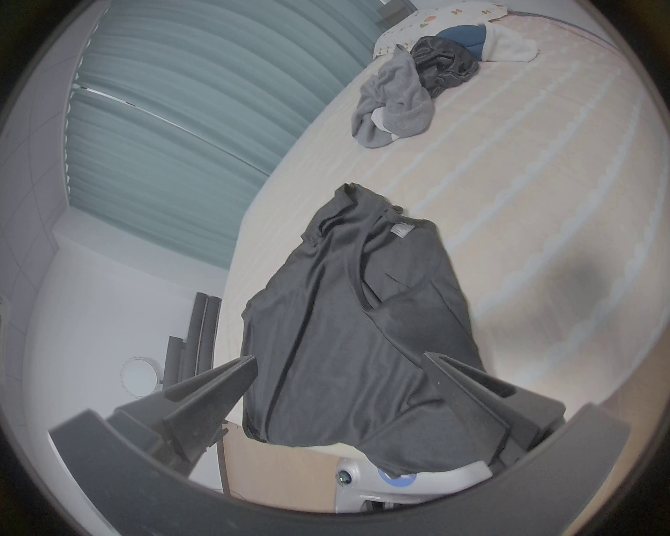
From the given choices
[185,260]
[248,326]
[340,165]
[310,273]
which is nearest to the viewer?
[310,273]

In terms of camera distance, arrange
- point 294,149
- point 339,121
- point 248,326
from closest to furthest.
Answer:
point 248,326 → point 339,121 → point 294,149

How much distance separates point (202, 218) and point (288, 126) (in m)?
1.362

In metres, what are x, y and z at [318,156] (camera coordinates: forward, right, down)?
(0.591, -0.058, -0.407)

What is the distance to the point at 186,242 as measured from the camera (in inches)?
75.98

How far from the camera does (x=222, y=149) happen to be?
47.82 inches

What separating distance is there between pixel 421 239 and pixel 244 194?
1.865 meters

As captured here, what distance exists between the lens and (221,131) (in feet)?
3.578

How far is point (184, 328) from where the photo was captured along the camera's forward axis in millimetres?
1877

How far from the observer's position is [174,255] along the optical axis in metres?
1.963

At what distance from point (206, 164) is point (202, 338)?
192.3 centimetres

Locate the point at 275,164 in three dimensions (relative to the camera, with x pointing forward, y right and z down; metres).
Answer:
(1.439, -0.532, -0.933)

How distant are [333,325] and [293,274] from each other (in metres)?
0.174

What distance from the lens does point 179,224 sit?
1.693 m

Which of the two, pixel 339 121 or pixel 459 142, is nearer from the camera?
pixel 459 142

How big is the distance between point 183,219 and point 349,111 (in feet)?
6.876

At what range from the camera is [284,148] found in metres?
1.340

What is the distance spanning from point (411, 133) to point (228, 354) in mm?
885

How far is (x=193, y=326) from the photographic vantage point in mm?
1805

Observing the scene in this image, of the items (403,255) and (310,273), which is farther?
(310,273)

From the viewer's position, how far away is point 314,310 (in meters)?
0.316

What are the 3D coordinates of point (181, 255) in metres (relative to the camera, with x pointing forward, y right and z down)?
(2.043, -2.131, -0.173)

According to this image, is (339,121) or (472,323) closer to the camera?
(472,323)
